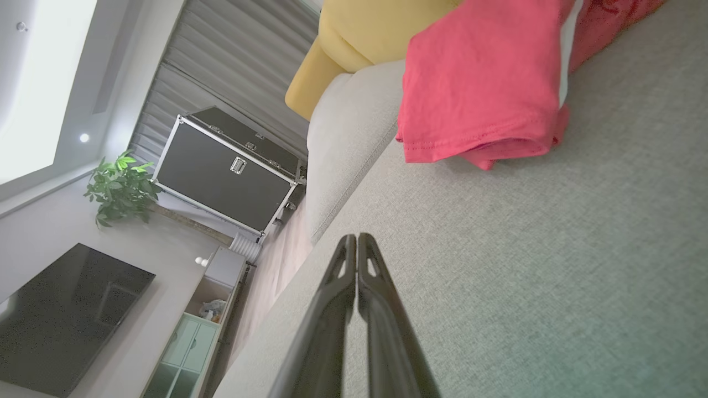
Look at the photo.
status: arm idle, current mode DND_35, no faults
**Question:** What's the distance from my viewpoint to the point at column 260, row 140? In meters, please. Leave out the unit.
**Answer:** 3.10

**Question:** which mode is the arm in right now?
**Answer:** DND_35

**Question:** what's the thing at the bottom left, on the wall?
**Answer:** a flat-screen TV

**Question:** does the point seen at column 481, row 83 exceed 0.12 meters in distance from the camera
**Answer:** yes

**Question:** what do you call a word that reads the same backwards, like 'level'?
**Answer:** A word that reads the same both ways is a palindrome.

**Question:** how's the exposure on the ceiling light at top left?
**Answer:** blown out to white

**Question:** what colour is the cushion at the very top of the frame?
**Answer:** The cushion up there is yellow.

